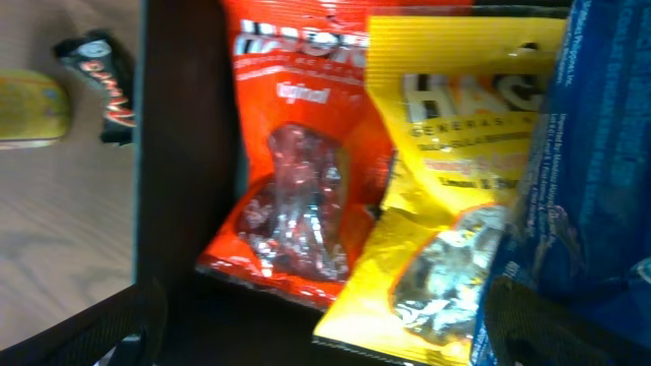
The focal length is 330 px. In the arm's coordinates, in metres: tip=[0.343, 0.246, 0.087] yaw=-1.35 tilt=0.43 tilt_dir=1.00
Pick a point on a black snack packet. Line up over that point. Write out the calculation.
Black snack packet: pixel (94, 55)
Where the gripper would land: (362, 242)
Gap right in the image ~ -0.181 m
Gap up in the image ~ 0.100 m
Image right, in the arm's axes = (cos(yaw), sin(yaw)) = (cos(-1.35), sin(-1.35)) = (0.219, -0.976)
Image up, in the arm's axes = (-sin(yaw), cos(yaw)) = (0.976, 0.219)
Move = gap right * image right + gap up * image up = -0.181 * (0.219, -0.976) + 0.100 * (0.976, 0.219) = (0.058, 0.199) m
Goal = tip + move = (0.343, 0.246) + (0.058, 0.199) = (0.401, 0.445) m
Distance to move = sqrt(0.058**2 + 0.199**2) = 0.207 m
Lined up before the move (within 0.02 m)? 0.207 >= 0.02, so no
